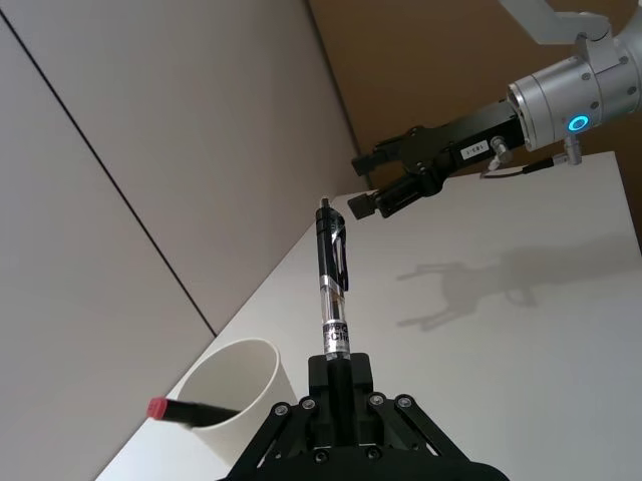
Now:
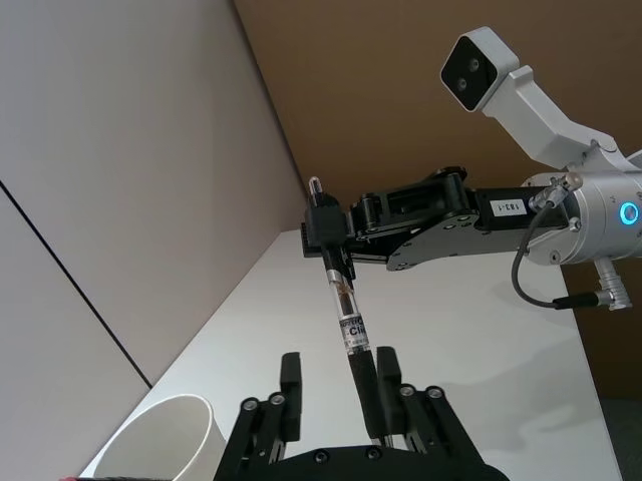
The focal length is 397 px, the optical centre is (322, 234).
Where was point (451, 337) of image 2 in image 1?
[509, 299]
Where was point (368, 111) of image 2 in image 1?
[427, 71]
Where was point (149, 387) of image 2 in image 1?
[214, 335]
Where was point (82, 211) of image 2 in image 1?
[154, 171]
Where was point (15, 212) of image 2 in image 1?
[98, 170]
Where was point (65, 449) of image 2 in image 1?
[146, 382]
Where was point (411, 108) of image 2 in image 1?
[473, 66]
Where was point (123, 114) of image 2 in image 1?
[188, 77]
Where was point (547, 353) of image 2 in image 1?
[611, 318]
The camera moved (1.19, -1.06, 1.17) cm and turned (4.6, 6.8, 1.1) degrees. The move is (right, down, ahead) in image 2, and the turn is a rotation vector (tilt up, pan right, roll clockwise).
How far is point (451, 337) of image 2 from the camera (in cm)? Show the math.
In image 1: (509, 299)
Lens distortion: small
Corrected for the turn = (509, 299) rotated by (-4.6, -6.8, -1.1) degrees = (458, 325)
Shift in y = 325 - 337 = -12 px
Pixels from centre = 325 - 234 = 91 px
Depth = (focal length × move down - pixels from centre × move ahead) / shift = (397 × (-1.06) - 91 × 1.17) / (-12) = (-420.82 - 106.47) / (-12) = -527.29 / (-12) = 43.9 cm
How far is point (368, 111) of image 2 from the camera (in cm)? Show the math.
In image 1: (427, 71)
Lens distortion: small
Corrected for the turn = (427, 71) rotated by (-4.6, -6.8, -1.1) degrees = (373, 109)
Shift in x = 373 - 368 = 5 px, too small to triangulate
Estimated depth ≈ 77.9 cm
